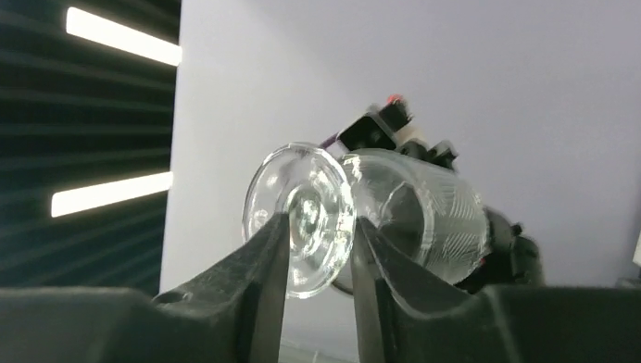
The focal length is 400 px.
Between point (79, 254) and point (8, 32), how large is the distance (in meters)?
1.021

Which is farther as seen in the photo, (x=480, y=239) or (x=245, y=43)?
(x=245, y=43)

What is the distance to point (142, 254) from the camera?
7.826ft

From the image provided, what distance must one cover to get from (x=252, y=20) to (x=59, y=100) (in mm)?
1403

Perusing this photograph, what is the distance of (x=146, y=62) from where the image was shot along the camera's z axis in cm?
227.9

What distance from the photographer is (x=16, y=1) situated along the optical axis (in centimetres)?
152.5

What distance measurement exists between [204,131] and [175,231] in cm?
23.2

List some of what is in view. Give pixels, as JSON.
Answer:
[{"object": "bowl", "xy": [420, 211]}]

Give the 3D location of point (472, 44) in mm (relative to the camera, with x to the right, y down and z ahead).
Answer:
(277, -248, 713)

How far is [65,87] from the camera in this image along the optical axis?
1.782 meters

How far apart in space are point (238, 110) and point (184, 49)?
0.172 meters

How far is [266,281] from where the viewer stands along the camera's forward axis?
0.271 feet

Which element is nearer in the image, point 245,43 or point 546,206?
point 546,206

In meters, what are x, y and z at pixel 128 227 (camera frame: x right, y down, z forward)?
(-1.072, 0.255, 2.267)

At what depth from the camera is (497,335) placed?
0.104ft

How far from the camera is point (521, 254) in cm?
36.4

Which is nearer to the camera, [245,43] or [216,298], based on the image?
[216,298]

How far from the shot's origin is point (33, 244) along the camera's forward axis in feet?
5.642
